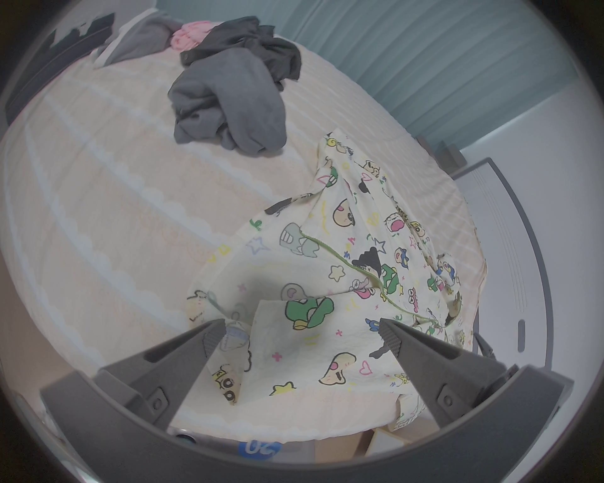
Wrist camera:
Prompt: Depth comparison between the point at [253, 379] and the point at [322, 380]: which is farther?
Response: the point at [322, 380]

Prompt: Depth comparison between the point at [344, 220] and the point at [196, 233]: which is farther?
Response: the point at [344, 220]

Prompt: Any idea how far the point at [178, 251] is from the point at [253, 379]?
Response: around 125 millimetres

Prompt: I'm wondering how far the point at [257, 314] is from the point at [344, 220].
Response: around 155 millimetres

Prompt: Tell me the distance from the viewpoint to the point at [174, 262].
Response: around 115 millimetres

Prompt: Using depth, how far is the point at [322, 380] from the point at [174, 262]?
Response: around 175 millimetres

Prompt: Estimate the distance from the camera to the point at [257, 314].
Response: around 129 millimetres

